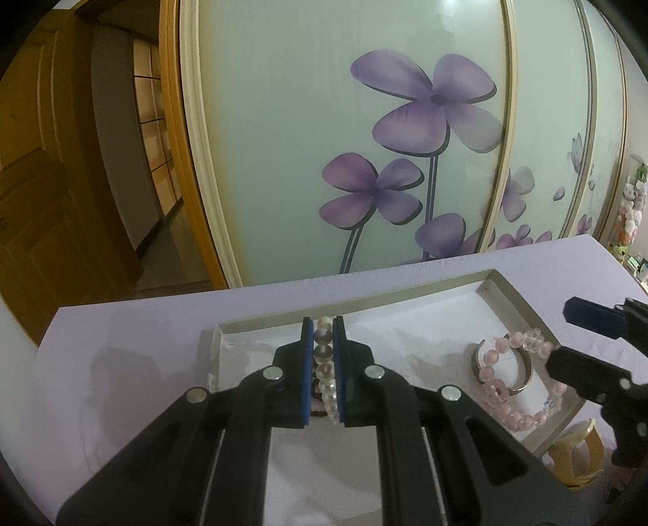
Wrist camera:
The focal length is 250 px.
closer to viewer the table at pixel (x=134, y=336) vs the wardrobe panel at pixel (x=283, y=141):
table
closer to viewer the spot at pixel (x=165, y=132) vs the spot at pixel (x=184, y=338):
spot at pixel (x=184, y=338)
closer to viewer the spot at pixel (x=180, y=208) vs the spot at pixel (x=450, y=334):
spot at pixel (x=450, y=334)
